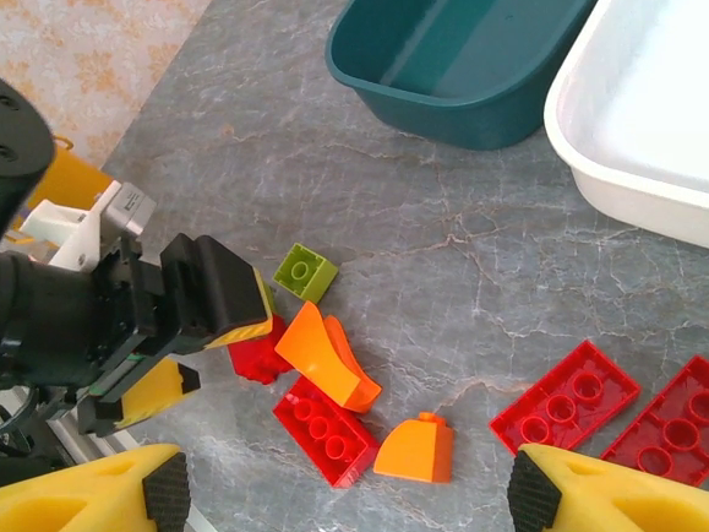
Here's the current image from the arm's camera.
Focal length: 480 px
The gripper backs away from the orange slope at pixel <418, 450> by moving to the left.
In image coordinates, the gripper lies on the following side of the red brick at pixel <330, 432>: right.
